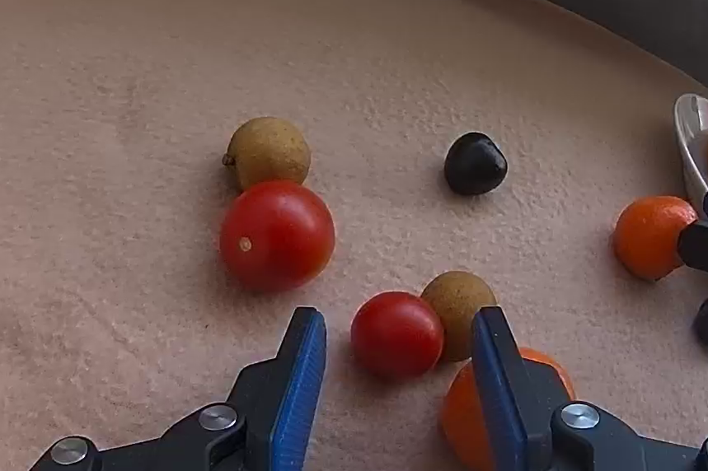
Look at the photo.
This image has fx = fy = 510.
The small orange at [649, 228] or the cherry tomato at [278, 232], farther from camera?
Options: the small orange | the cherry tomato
the small orange
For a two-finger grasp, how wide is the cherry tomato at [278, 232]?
3.1 cm.
